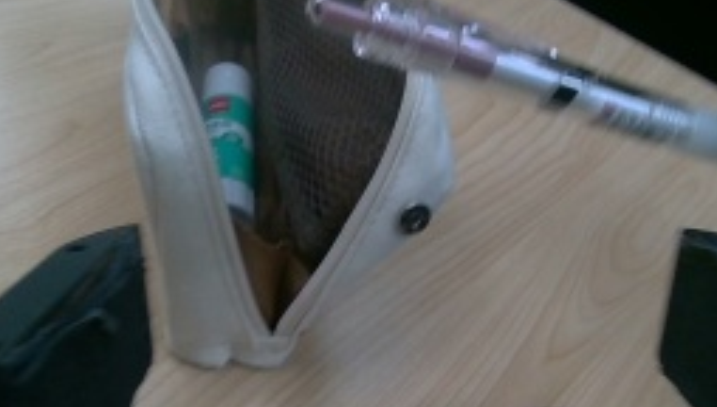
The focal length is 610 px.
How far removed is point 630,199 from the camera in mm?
353

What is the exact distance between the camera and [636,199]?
354mm

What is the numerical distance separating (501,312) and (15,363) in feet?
0.734

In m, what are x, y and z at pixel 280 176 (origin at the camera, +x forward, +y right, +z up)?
(0.208, -0.026, 0.009)

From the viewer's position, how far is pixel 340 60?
23.0cm

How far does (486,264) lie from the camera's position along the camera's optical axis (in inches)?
11.12

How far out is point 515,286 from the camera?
0.277 metres

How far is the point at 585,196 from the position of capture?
13.50 inches

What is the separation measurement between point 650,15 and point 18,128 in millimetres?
822

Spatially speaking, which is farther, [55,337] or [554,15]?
[554,15]

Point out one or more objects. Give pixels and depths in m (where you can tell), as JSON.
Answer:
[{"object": "green-and-white stick", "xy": [230, 134], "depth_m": 0.260}, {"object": "white pencil case", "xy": [283, 176], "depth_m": 0.206}, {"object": "clear pink pen", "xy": [509, 66]}]

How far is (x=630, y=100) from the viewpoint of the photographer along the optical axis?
142mm

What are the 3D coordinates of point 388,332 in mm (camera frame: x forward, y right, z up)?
(240, 12, -51)

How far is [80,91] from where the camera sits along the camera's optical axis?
296 millimetres

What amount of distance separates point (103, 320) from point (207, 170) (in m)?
0.081

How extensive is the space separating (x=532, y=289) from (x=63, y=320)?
0.776 feet

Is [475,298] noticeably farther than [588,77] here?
Yes

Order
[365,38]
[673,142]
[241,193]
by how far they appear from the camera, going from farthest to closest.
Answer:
[241,193] → [673,142] → [365,38]
